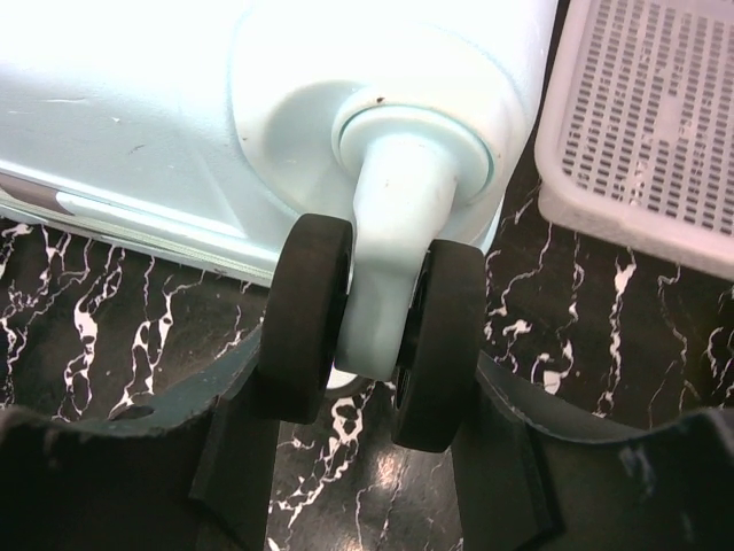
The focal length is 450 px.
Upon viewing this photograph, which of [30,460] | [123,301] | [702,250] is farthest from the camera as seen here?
[123,301]

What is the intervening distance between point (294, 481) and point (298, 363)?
0.115 feet

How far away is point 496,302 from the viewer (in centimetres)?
36.4

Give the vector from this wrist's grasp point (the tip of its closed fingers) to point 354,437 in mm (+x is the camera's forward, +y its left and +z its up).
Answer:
(185, 11, -98)

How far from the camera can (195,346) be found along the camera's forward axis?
1.143ft

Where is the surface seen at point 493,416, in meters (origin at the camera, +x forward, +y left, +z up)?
(0.077, -0.021, -0.023)

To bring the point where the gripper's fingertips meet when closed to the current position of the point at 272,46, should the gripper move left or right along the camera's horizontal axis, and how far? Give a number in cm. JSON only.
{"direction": "left", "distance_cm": 2.4}

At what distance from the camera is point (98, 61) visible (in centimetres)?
13.5

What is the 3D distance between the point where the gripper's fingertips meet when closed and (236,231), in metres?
0.08

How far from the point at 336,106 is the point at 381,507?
292 mm

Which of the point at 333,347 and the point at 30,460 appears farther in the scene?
the point at 333,347

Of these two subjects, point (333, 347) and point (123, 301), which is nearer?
point (333, 347)

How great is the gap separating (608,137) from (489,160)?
13.96 inches

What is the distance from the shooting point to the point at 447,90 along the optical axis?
0.361 ft

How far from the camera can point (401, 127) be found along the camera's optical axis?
4.57 inches

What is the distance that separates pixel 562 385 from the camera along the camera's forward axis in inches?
13.72

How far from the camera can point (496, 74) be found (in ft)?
0.36

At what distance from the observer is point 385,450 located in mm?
333

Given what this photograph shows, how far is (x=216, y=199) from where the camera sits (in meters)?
0.17

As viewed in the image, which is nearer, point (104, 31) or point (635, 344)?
point (104, 31)

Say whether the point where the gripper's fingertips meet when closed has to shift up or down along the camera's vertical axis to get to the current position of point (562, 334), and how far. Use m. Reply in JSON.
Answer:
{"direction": "down", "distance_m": 0.024}

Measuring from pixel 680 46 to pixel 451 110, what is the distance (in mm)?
469

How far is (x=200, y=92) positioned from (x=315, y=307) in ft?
0.25

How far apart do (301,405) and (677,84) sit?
1.634ft

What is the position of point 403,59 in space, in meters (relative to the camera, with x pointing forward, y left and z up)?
(0.110, -0.008, 0.055)

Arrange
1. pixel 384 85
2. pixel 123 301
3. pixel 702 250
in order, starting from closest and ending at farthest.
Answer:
pixel 384 85 → pixel 702 250 → pixel 123 301

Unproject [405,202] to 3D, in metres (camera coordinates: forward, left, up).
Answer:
(0.114, -0.009, 0.020)
